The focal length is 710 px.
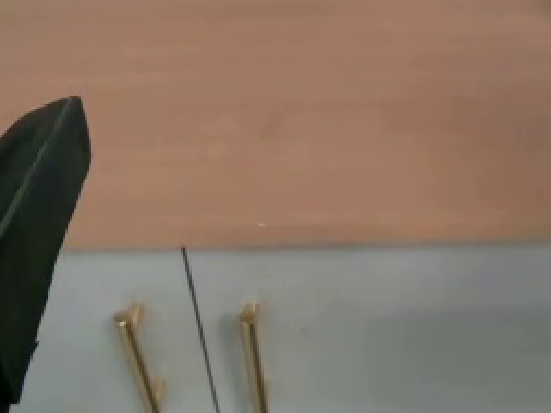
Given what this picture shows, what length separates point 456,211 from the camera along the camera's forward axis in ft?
1.376

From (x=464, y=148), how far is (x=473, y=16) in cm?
18.0

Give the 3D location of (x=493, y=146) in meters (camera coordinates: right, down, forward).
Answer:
(0.143, -0.040, 0.459)

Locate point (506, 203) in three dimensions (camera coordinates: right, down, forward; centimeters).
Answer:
(13.9, -0.2, 42.1)

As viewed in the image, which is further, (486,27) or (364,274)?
(486,27)

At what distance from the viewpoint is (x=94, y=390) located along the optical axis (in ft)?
1.892

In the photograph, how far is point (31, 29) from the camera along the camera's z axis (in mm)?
602

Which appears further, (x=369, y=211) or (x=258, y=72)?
(x=258, y=72)

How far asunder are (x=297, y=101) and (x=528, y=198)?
0.576ft

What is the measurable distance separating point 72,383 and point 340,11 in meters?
0.375

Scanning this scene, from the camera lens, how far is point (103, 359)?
0.539 metres

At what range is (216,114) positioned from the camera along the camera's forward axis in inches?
19.72

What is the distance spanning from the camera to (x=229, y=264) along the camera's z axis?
44.3cm

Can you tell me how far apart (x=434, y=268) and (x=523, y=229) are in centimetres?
6.1

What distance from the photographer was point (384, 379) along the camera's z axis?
1.846 ft

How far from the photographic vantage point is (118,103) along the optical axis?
1.693ft

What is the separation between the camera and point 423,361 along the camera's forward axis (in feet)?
1.777

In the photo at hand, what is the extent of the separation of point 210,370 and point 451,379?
0.620 feet

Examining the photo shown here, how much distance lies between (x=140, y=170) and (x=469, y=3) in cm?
33.0

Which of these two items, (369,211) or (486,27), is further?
(486,27)

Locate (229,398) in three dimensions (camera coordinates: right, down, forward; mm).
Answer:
(-37, 156, 591)
